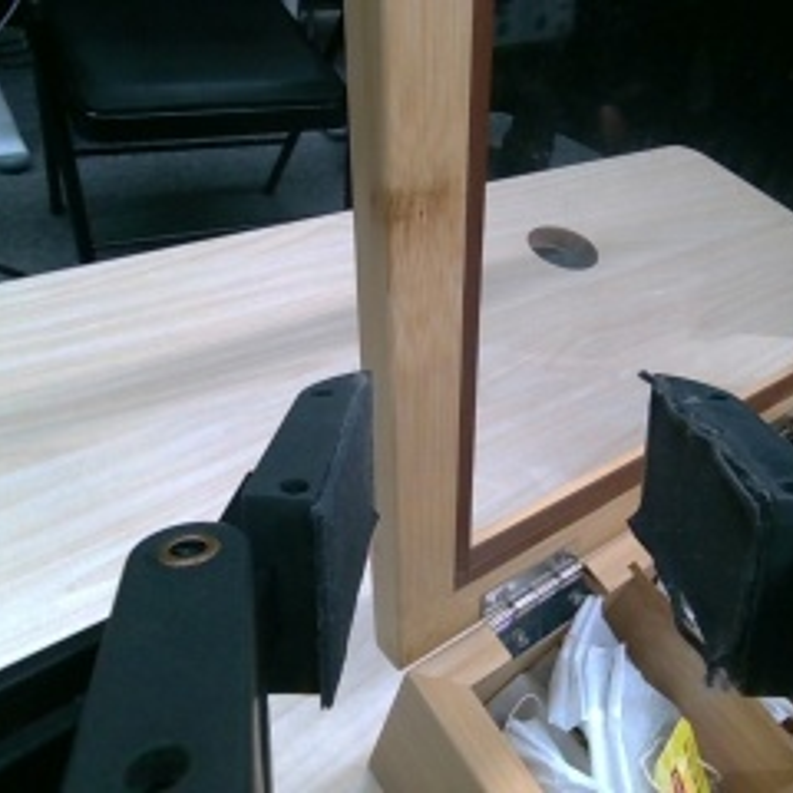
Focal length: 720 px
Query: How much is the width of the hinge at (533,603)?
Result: 1.9 cm.
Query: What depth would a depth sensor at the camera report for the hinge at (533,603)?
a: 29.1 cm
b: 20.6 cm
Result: b
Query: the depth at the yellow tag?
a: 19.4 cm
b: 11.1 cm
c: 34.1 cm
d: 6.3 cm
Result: a
